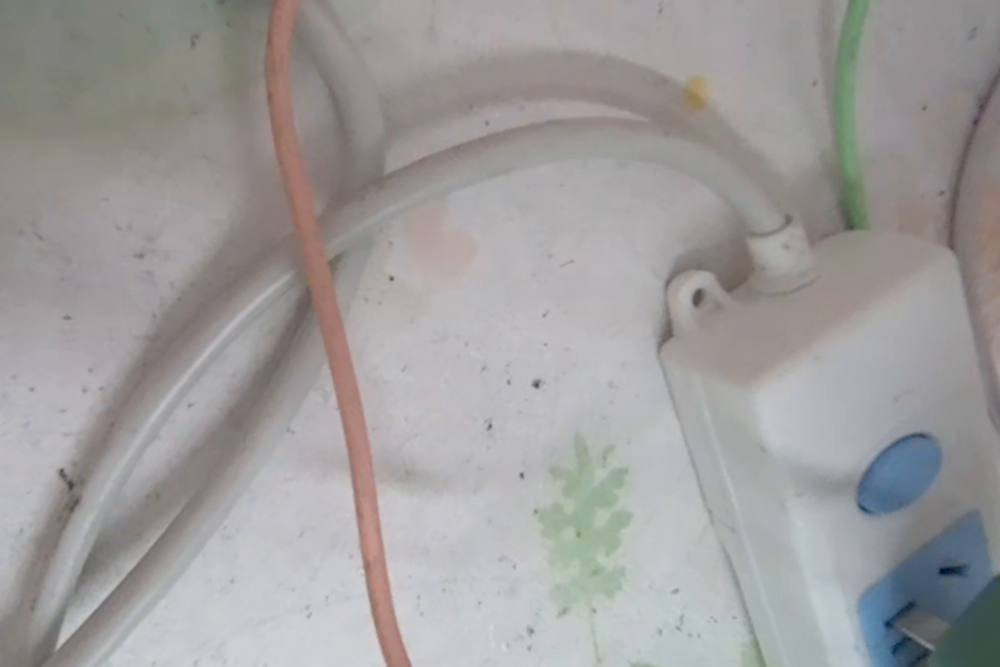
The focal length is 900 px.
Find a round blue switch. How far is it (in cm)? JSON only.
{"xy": [901, 469], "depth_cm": 17.3}
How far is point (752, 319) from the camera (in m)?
0.172
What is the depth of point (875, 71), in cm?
18.9
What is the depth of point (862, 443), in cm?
16.7
